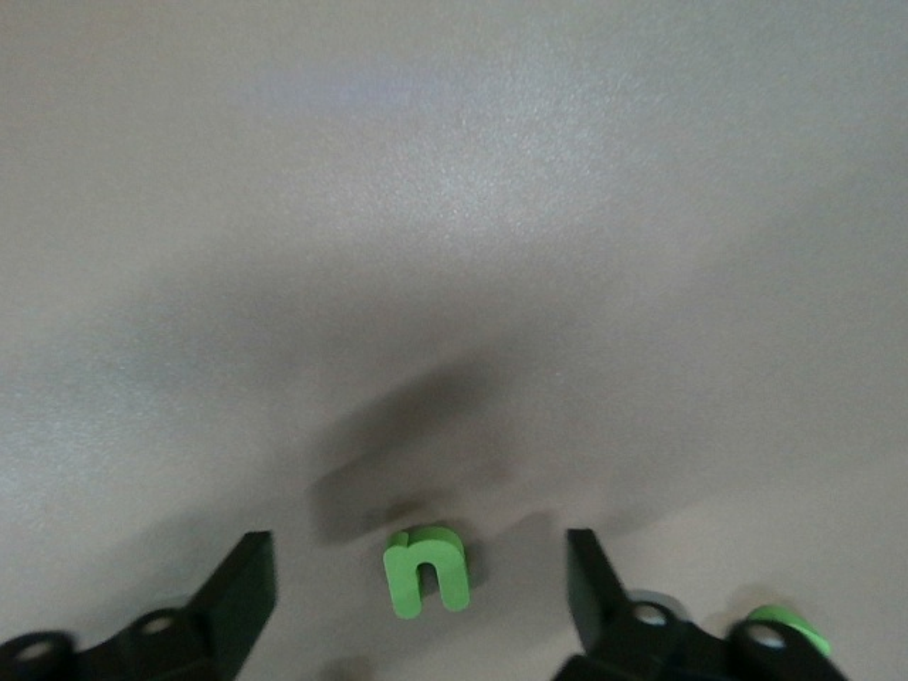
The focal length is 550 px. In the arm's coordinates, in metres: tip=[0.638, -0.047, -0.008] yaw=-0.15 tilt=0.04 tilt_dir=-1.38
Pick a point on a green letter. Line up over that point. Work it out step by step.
Green letter: at (436, 546)
Spot straight below the gripper: (421, 542)
Gap right in the picture ~ 0.004 m
Gap up in the picture ~ 0.004 m
Picture right, in the arm's axes = (cos(yaw), sin(yaw)) = (cos(-0.15), sin(-0.15)) = (0.989, -0.149)
Picture up, in the arm's axes = (-sin(yaw), cos(yaw)) = (0.149, 0.989)
Move = gap right * picture right + gap up * picture up = 0.004 * (0.989, -0.149) + 0.004 * (0.149, 0.989) = (0.005, 0.003) m
Target = tip + move = (0.638, -0.047) + (0.005, 0.003) = (0.643, -0.044) m
Length of the move = sqrt(0.005**2 + 0.003**2) = 0.006 m
Lined up before moving (within 0.02 m)? 0.006 < 0.02, so yes
